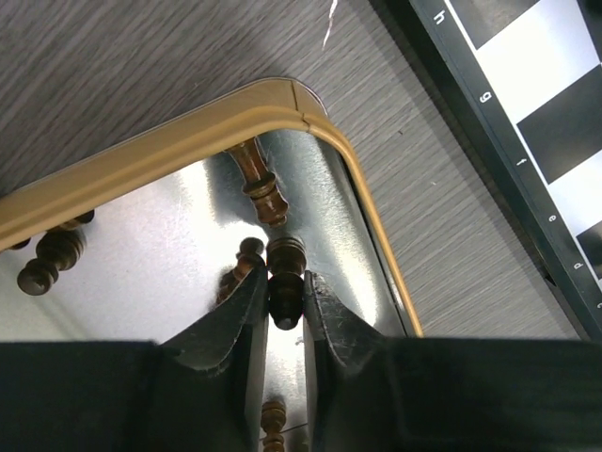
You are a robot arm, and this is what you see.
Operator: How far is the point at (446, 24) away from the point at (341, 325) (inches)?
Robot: roughly 3.9 in
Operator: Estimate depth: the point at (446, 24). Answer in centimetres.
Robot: roughly 12.8 cm
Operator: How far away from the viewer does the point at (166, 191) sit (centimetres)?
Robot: roughly 15.9 cm
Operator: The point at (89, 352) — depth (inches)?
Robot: roughly 1.3 in
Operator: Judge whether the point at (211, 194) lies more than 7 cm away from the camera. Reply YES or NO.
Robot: YES
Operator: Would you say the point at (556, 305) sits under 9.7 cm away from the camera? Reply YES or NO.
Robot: NO
